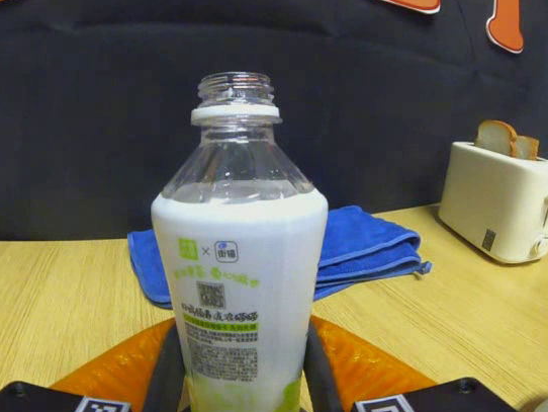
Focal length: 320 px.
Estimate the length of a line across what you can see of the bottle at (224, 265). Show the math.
Actual size ≈ 5.0 cm
Opposite edges: (161, 257), (315, 277)
Apparent size = √((315 − 161)² + (277 − 257)²) = 155 px
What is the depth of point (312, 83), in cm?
39.4
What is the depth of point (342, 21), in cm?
36.9
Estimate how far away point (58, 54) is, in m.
0.302
